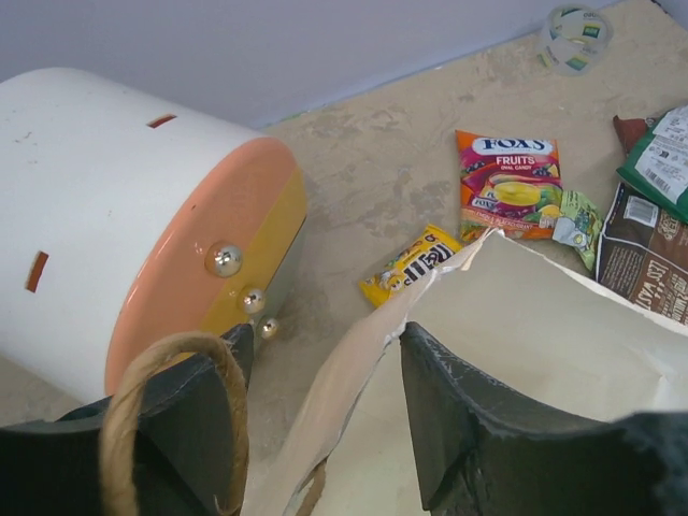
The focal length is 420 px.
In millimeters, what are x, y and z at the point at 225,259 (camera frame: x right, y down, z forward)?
(-76, -1, 257)

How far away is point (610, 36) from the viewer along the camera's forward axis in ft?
1.96

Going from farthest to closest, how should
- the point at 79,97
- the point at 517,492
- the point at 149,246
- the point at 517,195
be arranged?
the point at 517,195
the point at 79,97
the point at 149,246
the point at 517,492

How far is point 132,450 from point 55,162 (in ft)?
0.77

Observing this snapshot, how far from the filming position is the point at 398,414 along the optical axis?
16.66 inches

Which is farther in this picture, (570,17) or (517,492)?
(570,17)

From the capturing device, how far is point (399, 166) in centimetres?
54.6

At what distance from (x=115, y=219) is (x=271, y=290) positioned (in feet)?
0.57

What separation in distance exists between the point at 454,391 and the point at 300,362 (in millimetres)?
373

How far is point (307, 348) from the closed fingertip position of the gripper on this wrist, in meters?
0.31

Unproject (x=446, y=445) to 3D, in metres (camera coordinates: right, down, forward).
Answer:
(0.020, 0.037, 0.084)

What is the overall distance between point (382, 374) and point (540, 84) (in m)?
0.48

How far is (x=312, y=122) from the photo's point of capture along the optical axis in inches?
22.51

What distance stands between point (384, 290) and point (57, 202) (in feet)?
0.99

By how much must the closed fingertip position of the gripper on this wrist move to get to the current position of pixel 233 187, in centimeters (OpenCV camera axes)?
(-6.2, -7.0, 10.7)

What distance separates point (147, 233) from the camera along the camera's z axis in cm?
21.9

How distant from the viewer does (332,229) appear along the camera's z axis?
507 millimetres

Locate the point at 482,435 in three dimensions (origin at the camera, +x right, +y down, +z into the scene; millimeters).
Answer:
(20, 26, 63)

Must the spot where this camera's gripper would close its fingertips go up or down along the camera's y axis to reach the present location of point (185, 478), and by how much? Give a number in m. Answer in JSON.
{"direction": "down", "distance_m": 0.019}

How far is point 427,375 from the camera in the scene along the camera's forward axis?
103 mm

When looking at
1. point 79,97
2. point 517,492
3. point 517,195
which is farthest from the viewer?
point 517,195

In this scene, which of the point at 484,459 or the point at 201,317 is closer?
the point at 484,459

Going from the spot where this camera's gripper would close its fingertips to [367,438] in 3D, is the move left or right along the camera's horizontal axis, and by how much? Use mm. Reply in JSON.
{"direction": "right", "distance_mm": 26}

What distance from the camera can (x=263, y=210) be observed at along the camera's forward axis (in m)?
0.31

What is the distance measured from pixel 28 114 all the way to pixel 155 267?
0.14m

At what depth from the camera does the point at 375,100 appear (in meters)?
0.59

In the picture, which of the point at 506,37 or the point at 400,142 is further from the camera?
the point at 506,37
